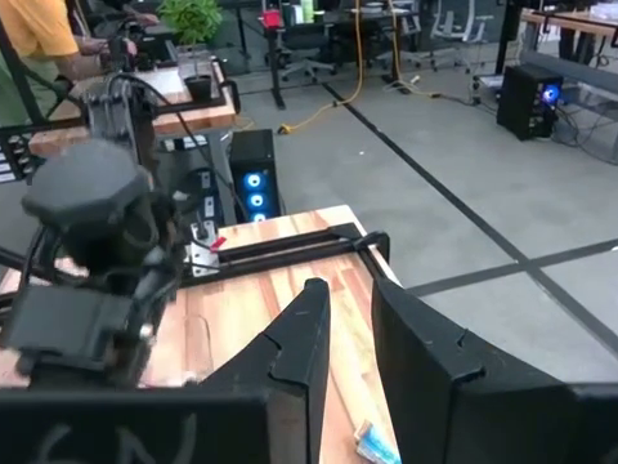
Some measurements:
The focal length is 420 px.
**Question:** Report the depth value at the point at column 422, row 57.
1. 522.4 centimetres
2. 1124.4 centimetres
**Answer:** 1. 522.4 centimetres

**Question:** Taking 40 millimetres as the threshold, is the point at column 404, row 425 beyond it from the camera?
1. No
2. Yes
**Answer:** 2. Yes

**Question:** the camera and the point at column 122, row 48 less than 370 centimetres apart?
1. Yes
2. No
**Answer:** 1. Yes

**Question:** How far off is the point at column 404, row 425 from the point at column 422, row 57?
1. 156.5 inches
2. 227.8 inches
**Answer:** 2. 227.8 inches

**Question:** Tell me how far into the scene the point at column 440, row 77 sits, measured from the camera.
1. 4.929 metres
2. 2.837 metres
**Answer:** 1. 4.929 metres

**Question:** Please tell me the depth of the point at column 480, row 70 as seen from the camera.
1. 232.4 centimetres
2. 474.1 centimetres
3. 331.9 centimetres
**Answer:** 2. 474.1 centimetres

